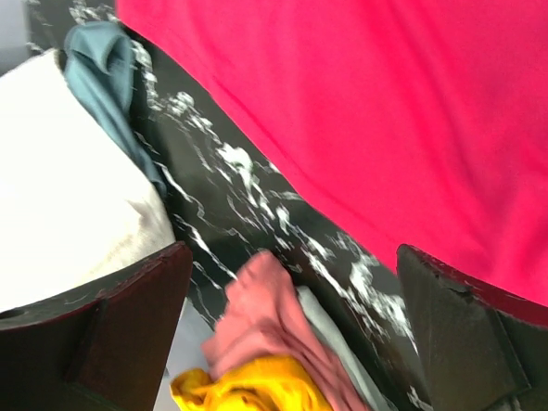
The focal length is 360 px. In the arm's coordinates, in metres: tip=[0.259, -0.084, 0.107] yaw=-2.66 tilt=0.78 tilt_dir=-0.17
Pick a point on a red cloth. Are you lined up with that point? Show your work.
Red cloth: at (421, 106)
Where the gripper would land if it went straight down: (392, 185)
Offset right in the picture ≈ 0.010 m
Offset up in the picture ≈ 0.048 m
Picture right, in the arm's axes = (cos(yaw), sin(yaw)) = (cos(-2.66), sin(-2.66)) = (-0.886, -0.463)
Picture up, in the arm's axes = (-sin(yaw), cos(yaw)) = (0.463, -0.886)
Move = offset right × picture right + offset up × picture up = 0.010 × (-0.886, -0.463) + 0.048 × (0.463, -0.886) = (0.013, -0.047) m
Target = tip + move = (0.259, -0.084) + (0.013, -0.047) = (0.272, -0.131) m
Distance to move = √(0.013² + (-0.047)²) = 0.049 m
Lined up (within 0.02 m)? 0.049 ≥ 0.02, so no
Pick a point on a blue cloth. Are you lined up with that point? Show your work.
Blue cloth: at (99, 64)
Where the gripper would land if it went straight down: (392, 185)
Offset right in the picture ≈ -0.296 m
Offset up in the picture ≈ 0.055 m
Picture right, in the arm's axes = (cos(yaw), sin(yaw)) = (cos(-2.66), sin(-2.66)) = (-0.886, -0.463)
Picture up, in the arm's axes = (-sin(yaw), cos(yaw)) = (0.463, -0.886)
Move = offset right × picture right + offset up × picture up = -0.296 × (-0.886, -0.463) + 0.055 × (0.463, -0.886) = (0.288, 0.088) m
Target = tip + move = (0.259, -0.084) + (0.288, 0.088) = (0.547, 0.004) m
Distance to move = √(0.288² + 0.088²) = 0.301 m
Lined up (within 0.02 m)? 0.301 ≥ 0.02, so no
